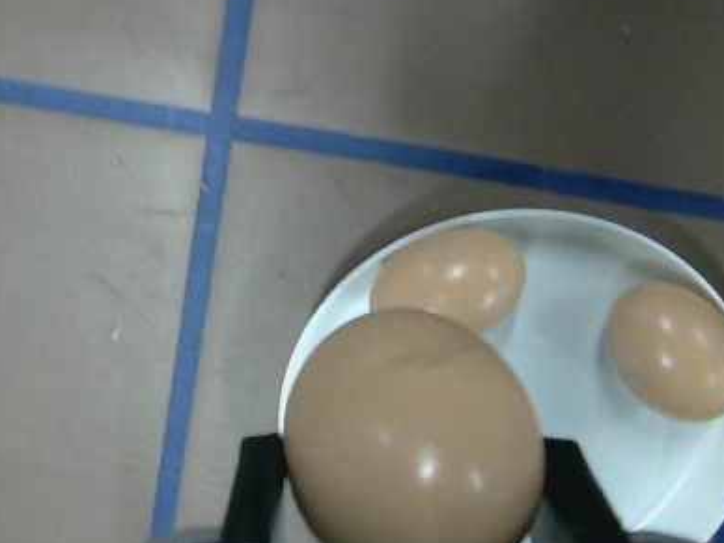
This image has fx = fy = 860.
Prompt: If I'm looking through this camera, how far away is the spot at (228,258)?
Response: Maybe 343 mm.

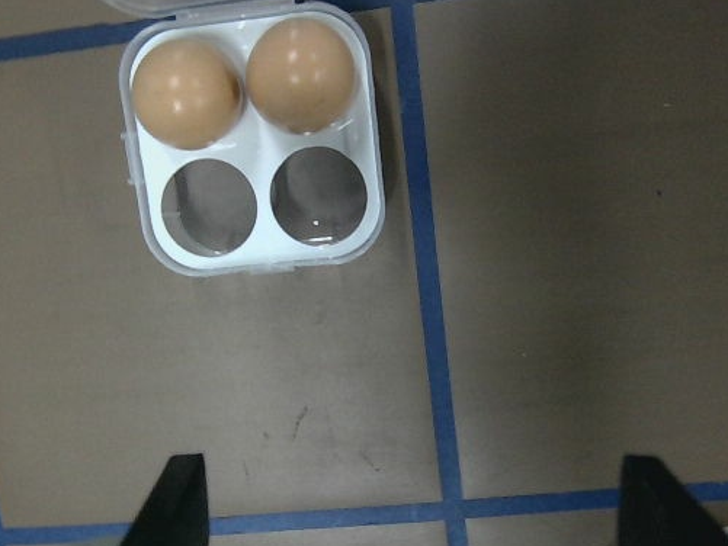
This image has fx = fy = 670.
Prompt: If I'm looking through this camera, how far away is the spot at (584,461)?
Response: Maybe 320 mm.

